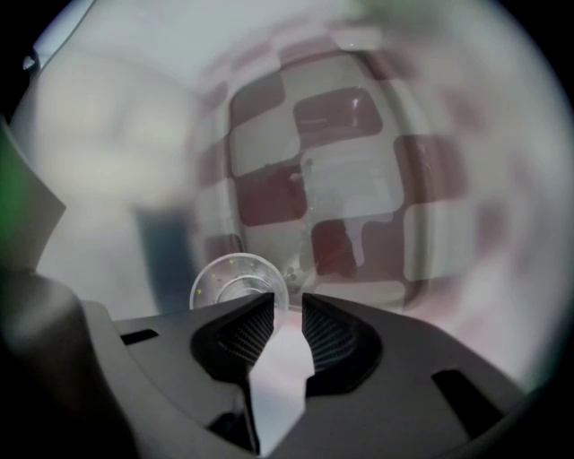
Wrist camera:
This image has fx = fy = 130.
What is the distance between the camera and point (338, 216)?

Point (338, 216) sits about 121 millimetres away.

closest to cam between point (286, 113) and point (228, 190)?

point (286, 113)

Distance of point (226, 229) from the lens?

Looks like 172 millimetres.

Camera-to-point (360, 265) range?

About 117 millimetres.

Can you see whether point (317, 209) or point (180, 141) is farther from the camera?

Looks like point (180, 141).

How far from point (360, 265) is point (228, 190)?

It comes to 176 millimetres.

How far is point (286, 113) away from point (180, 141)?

Roughly 223 millimetres.

